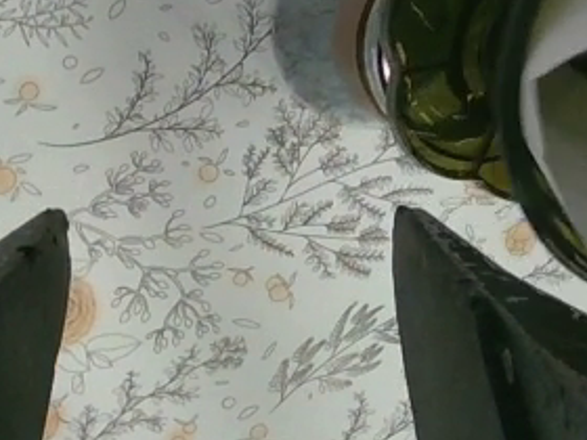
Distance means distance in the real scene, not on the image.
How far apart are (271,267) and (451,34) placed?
19.5cm

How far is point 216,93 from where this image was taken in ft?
1.22

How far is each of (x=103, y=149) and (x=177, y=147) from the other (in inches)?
1.32

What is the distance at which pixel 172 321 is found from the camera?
1.308 ft

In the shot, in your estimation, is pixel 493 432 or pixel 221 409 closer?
pixel 493 432

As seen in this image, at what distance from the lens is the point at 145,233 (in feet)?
1.26

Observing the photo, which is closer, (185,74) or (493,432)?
(493,432)

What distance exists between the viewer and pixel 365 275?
0.41 metres

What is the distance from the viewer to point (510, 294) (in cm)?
10.6

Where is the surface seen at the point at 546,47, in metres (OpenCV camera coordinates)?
(0.055, -0.038, 0.179)

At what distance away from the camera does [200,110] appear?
37.4cm

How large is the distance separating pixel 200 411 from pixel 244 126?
0.14 m

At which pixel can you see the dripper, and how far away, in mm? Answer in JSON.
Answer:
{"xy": [447, 40], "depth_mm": 231}

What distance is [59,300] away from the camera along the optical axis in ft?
0.47

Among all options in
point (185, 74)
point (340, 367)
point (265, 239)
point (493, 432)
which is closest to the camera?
point (493, 432)

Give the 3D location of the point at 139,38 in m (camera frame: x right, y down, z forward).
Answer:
(-0.069, -0.081, 0.359)

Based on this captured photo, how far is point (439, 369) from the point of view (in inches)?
4.76

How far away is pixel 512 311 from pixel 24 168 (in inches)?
11.97
